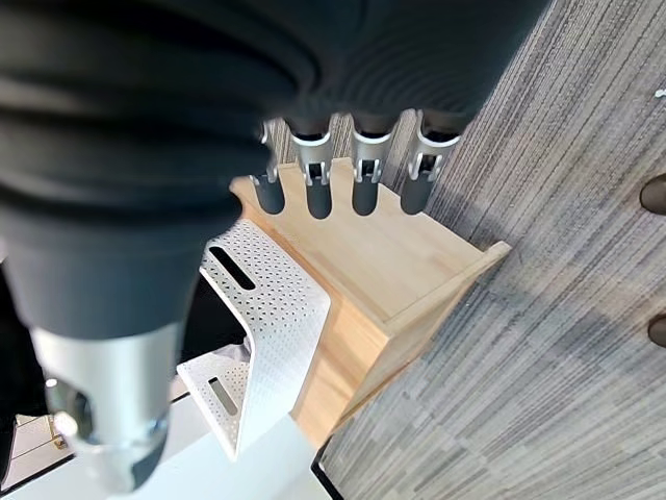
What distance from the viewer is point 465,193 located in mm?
704

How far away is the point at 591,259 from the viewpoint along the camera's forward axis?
22.98 inches

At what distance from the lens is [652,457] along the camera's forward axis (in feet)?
1.97

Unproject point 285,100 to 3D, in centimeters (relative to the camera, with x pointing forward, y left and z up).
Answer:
(6.5, 0.6, 3.2)

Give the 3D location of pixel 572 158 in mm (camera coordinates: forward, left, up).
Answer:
(562, -436, 181)

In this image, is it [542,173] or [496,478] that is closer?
[542,173]

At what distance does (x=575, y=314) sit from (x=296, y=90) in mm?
759

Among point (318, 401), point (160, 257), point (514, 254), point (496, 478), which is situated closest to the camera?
point (160, 257)

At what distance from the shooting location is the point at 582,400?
2.171 ft

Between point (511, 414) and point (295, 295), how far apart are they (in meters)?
0.68

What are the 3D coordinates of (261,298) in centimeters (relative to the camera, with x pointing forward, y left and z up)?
(40.8, 7.0, -4.2)

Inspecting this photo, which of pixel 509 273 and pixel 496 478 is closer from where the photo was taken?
pixel 509 273

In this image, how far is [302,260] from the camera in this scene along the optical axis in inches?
18.81

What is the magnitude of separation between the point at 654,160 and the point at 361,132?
61.5 cm

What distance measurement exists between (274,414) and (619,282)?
63.2 centimetres

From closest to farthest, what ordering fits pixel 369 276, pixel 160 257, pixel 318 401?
1. pixel 160 257
2. pixel 369 276
3. pixel 318 401

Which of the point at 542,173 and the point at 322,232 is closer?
the point at 322,232

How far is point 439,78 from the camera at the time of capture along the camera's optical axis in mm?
73

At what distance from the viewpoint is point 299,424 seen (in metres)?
0.61

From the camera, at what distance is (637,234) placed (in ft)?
1.74

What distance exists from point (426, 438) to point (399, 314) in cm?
74.7

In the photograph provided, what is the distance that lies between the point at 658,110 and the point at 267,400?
715 mm

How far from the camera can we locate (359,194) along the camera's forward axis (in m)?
0.18
